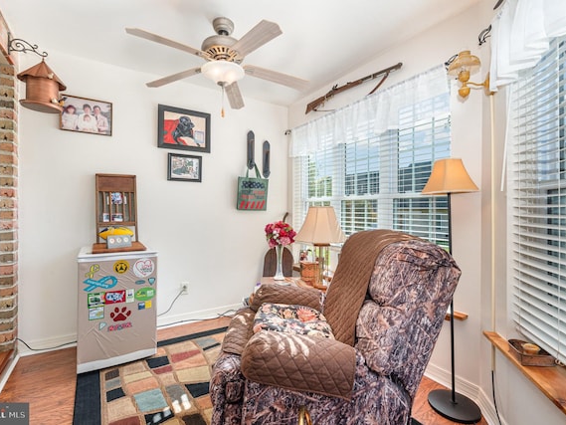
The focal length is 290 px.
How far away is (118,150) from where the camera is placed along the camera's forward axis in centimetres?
269

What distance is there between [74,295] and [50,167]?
113 centimetres

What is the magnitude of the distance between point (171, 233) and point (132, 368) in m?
1.25

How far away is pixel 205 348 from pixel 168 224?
4.13 feet

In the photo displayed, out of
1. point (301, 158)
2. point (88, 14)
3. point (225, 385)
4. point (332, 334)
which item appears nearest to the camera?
point (225, 385)

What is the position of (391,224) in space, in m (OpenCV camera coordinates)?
(0.92, 0.10, 2.45)

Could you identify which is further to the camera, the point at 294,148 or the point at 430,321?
the point at 294,148

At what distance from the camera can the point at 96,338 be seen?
209cm

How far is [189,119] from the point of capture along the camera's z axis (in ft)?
9.84

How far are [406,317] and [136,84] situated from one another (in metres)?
2.98

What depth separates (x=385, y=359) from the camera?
114 cm

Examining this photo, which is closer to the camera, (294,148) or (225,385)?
(225,385)

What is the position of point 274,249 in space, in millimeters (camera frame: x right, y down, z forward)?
(-109, 442, 3434)

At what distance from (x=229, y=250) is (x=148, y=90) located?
1.86m

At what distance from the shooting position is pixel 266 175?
3.53m

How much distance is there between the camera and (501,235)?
1.62 metres

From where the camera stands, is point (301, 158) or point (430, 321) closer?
point (430, 321)

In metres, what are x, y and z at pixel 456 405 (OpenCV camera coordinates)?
(1.05, 1.17, 1.76)

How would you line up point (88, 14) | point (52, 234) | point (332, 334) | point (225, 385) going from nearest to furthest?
point (225, 385)
point (332, 334)
point (88, 14)
point (52, 234)

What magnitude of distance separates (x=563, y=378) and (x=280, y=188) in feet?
9.59

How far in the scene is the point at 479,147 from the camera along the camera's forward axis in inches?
72.1

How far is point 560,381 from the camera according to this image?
1.17 meters

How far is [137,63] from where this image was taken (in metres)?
2.59
